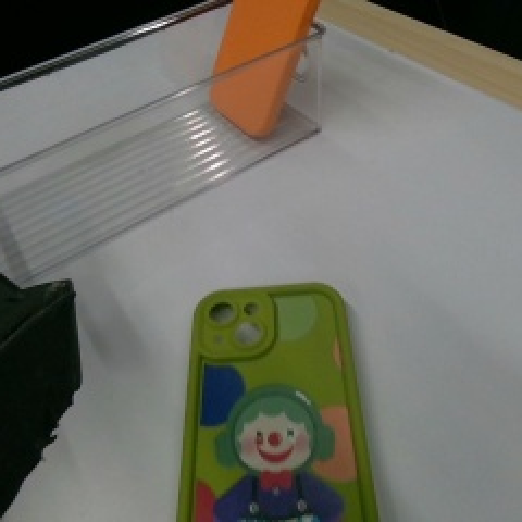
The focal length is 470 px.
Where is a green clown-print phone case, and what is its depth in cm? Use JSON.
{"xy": [275, 464], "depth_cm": 18.7}
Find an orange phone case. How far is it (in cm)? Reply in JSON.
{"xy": [268, 25], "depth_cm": 31.1}
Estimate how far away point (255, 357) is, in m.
0.22
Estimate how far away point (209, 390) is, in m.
0.21
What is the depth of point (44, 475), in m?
0.21
